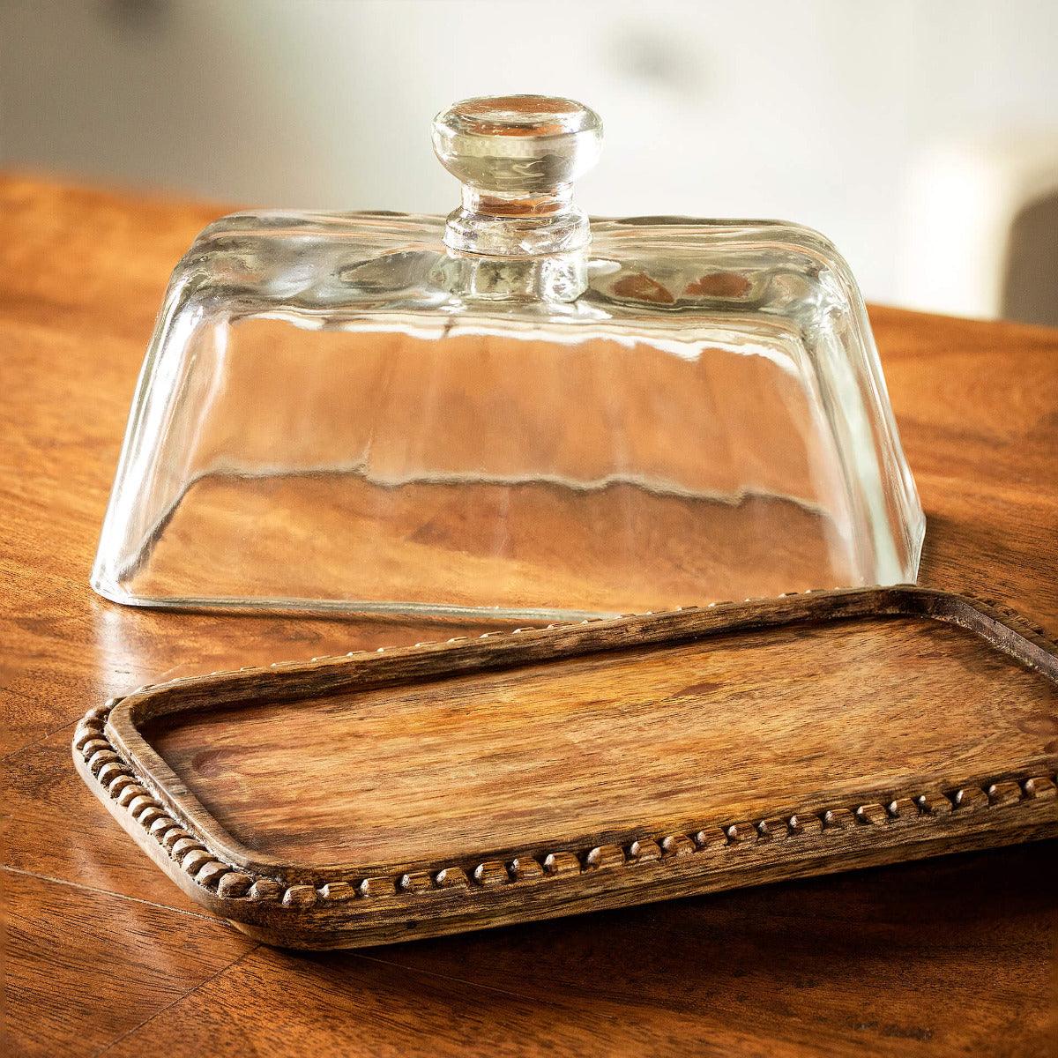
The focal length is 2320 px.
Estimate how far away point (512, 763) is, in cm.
39.6
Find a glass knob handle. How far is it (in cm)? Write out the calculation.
Pixel: (517, 171)
Opposite edges: (511, 254), (522, 95)
Apparent span = sqrt((522 - 511)^2 + (254 - 95)^2) = 159 px
Actual span ≈ 3.3 cm
Distance from the camera = focal length * actual span / apparent span = 2320 * 3.3 / 159 = 48.2 cm
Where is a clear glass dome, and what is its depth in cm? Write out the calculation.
Pixel: (504, 407)
Opposite edges: (130, 420), (885, 395)
Apparent span = sqrt((885 - 130)^2 + (420 - 395)^2) = 755 px
Actual span ≈ 15.9 cm
Distance from the camera = focal length * actual span / apparent span = 2320 * 15.9 / 755 = 48.9 cm
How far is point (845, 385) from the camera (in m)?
0.487
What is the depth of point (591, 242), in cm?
49.9
